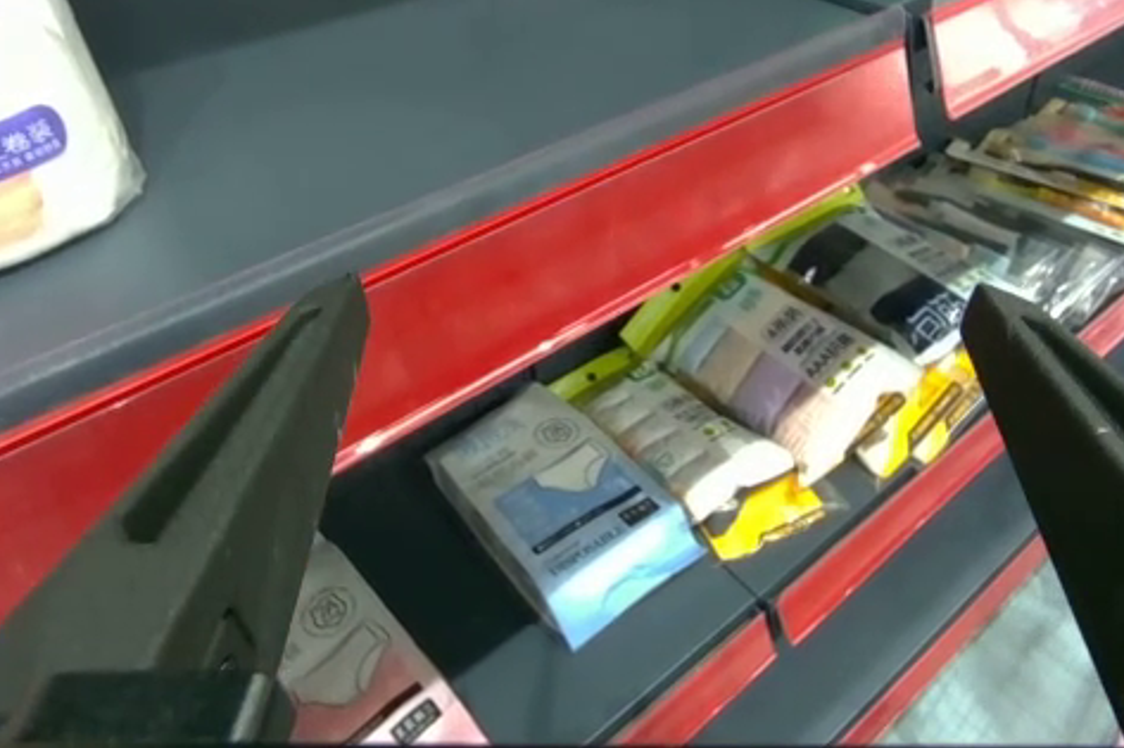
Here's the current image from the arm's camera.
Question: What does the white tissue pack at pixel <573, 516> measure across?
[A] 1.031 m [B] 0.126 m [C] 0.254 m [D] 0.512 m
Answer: B

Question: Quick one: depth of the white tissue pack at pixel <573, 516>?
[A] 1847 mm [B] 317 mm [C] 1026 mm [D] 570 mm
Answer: D

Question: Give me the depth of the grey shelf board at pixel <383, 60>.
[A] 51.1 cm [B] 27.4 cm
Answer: B

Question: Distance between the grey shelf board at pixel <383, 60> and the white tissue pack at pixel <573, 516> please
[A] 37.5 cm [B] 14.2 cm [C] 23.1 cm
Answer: A

